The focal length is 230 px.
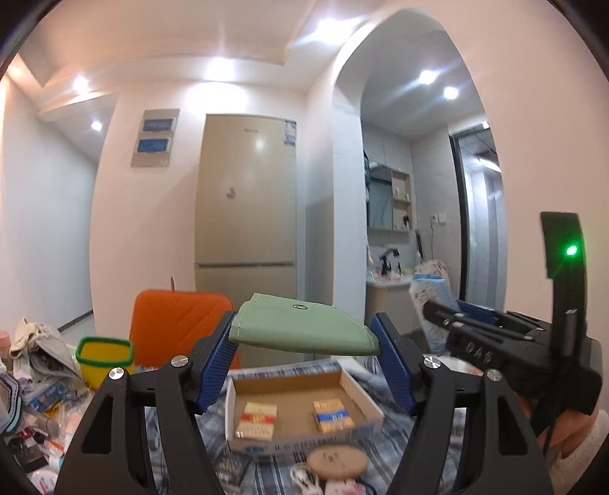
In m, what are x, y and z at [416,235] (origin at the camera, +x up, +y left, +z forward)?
(0.188, -1.149, 2.172)

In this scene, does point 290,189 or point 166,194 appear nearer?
point 290,189

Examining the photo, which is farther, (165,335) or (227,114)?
(227,114)

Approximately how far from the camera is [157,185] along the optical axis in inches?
53.89

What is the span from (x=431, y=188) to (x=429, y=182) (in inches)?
3.13

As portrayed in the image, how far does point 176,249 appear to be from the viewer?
1.433 meters

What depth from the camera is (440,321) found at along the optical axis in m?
0.165

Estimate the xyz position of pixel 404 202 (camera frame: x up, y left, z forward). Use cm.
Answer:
(50.0, -97.9, 209.6)

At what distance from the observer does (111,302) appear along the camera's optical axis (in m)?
1.239

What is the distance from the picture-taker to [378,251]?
200.2 centimetres

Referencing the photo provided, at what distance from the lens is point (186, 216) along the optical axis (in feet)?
4.771

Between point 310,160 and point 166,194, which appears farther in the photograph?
point 310,160

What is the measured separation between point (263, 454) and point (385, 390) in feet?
0.829

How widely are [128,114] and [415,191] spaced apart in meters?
2.784

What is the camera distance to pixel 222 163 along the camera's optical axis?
1062mm

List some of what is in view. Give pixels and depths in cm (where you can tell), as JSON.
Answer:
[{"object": "orange chair", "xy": [175, 323], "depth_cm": 58.5}, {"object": "open cardboard box", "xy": [243, 392], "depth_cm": 40.5}, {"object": "yellow bin", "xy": [103, 361]}, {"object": "blue-and-yellow pack", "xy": [333, 415], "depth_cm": 32.5}, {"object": "blue plaid shirt", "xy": [217, 446], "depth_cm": 24.8}, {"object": "red-and-white pack", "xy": [257, 419], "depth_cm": 30.3}]

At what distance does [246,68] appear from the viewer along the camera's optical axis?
1381 millimetres

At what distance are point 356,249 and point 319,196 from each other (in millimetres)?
447
